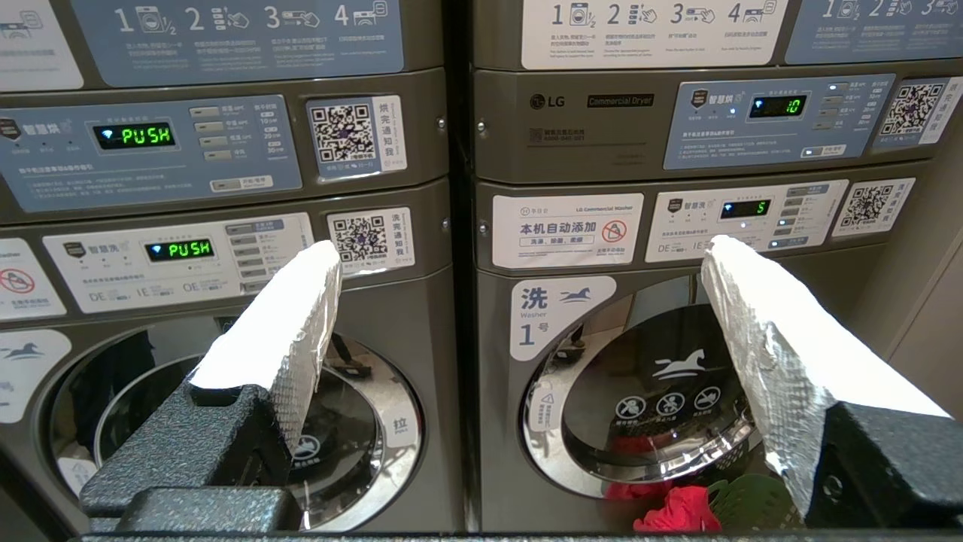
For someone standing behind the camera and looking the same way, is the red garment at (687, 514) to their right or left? right
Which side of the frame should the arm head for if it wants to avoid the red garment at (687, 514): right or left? left
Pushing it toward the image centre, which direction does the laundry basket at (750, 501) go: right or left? left
